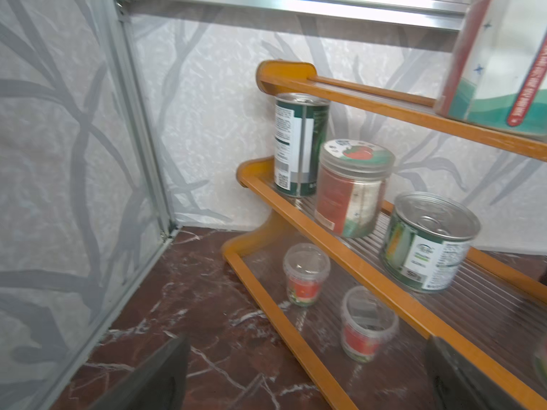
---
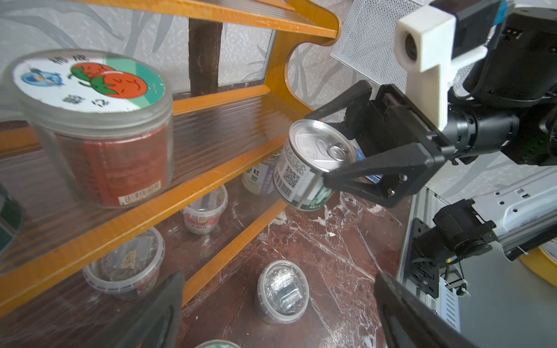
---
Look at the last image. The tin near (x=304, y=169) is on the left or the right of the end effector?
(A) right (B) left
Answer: A
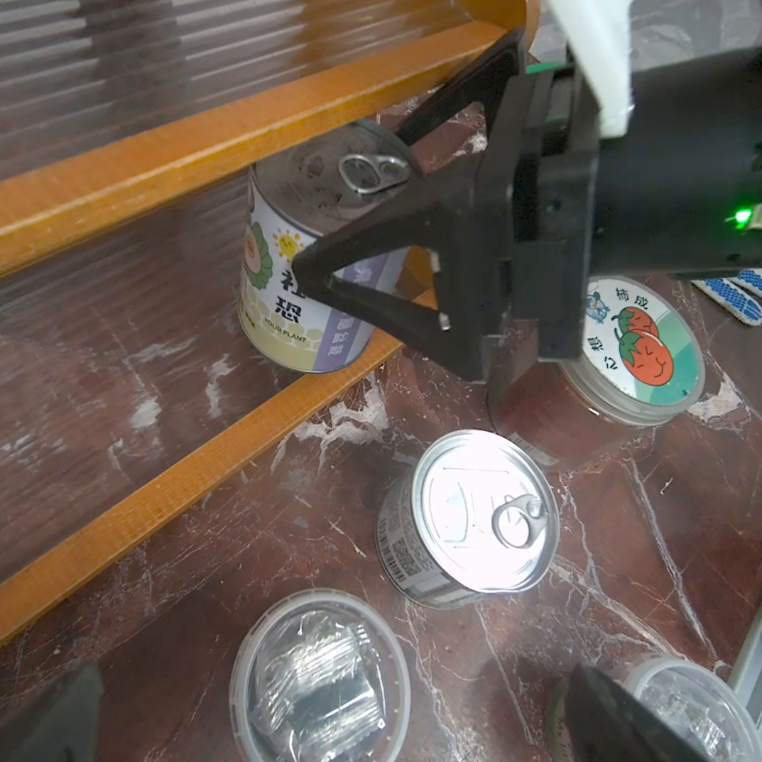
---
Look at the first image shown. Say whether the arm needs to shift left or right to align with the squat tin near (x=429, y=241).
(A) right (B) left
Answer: A
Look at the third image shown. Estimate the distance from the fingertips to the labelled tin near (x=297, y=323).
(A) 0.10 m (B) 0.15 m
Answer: B
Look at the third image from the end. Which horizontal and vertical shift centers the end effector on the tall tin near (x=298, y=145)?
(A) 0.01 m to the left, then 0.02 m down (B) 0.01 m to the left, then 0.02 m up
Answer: B
